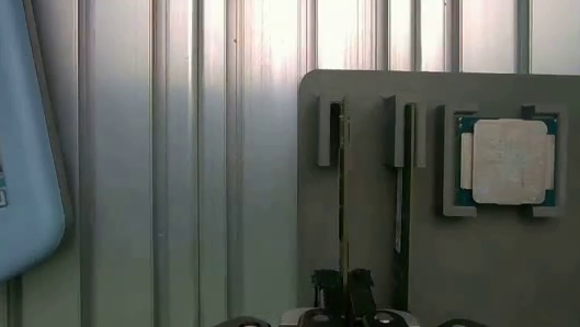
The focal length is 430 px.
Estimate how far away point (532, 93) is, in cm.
23.3
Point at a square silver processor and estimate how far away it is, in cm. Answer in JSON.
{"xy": [511, 151], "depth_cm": 21.8}
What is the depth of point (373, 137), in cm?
22.9
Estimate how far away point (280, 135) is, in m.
0.234
